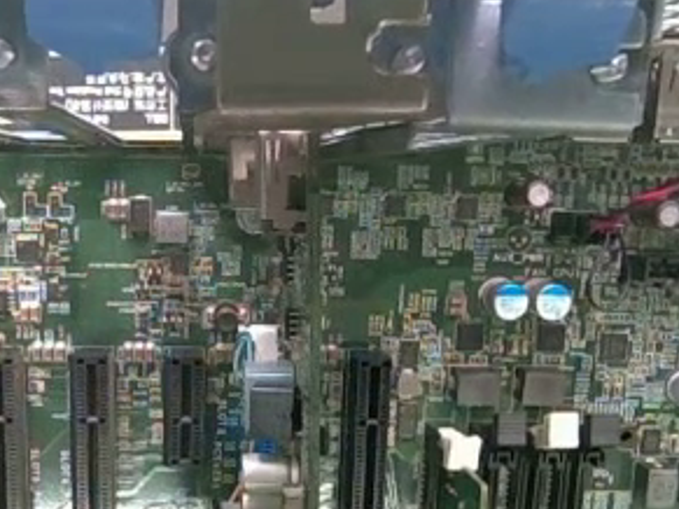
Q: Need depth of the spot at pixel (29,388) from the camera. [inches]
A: 7.8 inches
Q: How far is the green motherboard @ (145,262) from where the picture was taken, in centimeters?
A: 20.1 centimeters
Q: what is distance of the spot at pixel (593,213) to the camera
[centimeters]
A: 21.3 centimeters
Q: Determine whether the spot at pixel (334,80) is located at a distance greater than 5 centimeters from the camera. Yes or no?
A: yes
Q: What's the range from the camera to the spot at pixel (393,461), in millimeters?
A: 212 millimeters
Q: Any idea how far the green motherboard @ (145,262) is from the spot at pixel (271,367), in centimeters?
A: 6.5 centimeters
